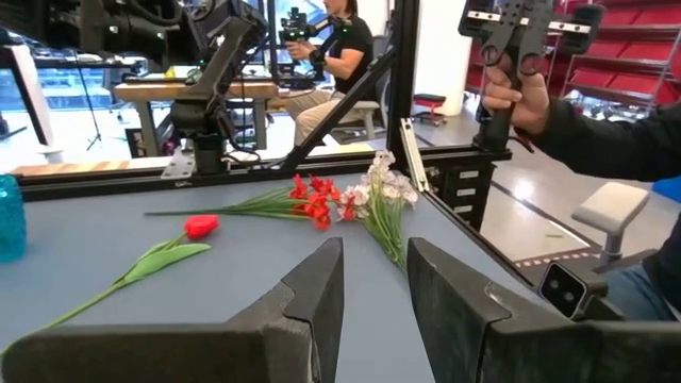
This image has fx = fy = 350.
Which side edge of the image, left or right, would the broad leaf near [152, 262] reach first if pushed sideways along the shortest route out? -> Left
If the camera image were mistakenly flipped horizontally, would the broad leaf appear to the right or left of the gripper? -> Right
